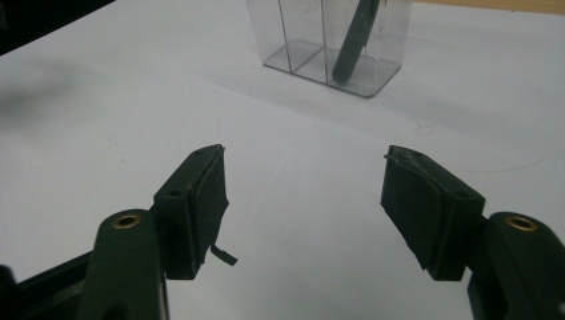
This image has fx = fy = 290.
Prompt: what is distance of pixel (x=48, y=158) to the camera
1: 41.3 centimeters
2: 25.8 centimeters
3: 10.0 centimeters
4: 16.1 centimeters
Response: 2

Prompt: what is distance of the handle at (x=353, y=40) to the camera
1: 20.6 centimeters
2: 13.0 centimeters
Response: 1

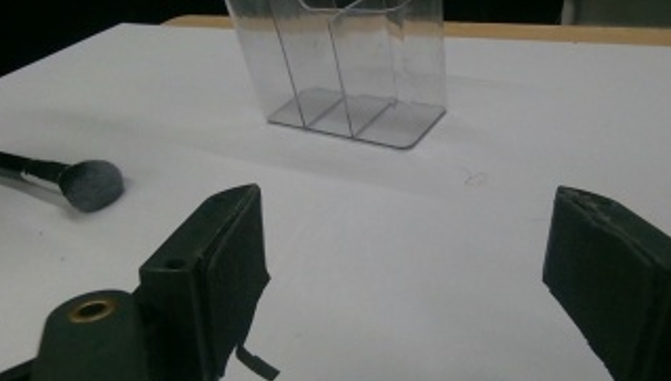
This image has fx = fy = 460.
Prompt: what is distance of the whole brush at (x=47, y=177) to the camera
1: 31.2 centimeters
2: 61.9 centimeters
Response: 1

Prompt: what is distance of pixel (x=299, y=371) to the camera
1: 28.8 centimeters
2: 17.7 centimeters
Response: 2

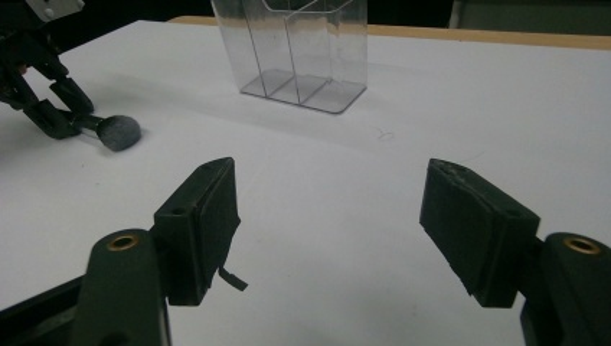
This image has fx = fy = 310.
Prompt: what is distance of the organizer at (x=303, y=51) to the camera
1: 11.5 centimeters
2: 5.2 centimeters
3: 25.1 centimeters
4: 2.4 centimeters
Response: 3

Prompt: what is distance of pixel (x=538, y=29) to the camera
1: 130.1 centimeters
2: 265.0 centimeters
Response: 1

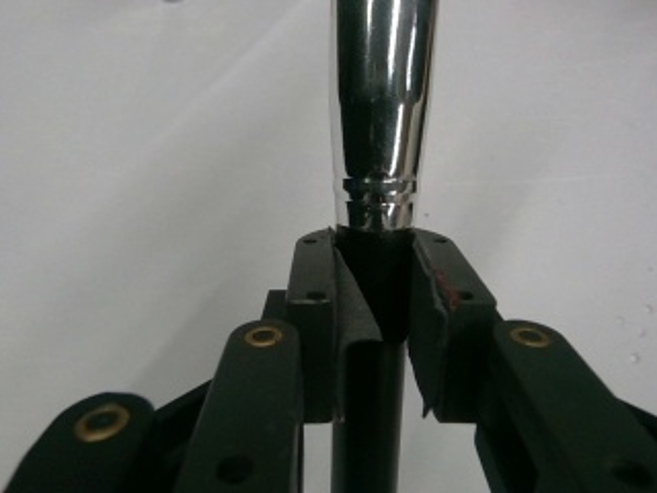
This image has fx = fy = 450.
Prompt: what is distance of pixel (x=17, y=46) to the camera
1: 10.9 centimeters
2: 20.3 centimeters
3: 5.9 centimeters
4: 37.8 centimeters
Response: 2

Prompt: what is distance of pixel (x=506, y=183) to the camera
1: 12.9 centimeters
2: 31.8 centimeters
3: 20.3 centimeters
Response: 3

